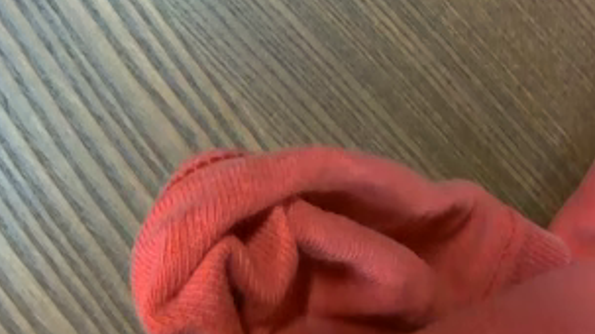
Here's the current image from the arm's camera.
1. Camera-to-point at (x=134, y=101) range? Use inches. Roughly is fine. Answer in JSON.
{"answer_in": 8}
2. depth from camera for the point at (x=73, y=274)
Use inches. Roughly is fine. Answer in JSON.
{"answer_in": 8}
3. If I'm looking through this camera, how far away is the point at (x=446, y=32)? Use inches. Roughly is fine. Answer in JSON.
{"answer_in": 8}
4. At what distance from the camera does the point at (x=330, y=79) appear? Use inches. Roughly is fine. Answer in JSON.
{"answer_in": 8}
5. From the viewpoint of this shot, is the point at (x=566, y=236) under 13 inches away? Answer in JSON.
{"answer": true}
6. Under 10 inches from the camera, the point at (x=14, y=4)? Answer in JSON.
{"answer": true}
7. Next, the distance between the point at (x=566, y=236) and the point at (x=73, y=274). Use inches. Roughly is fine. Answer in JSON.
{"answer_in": 6}
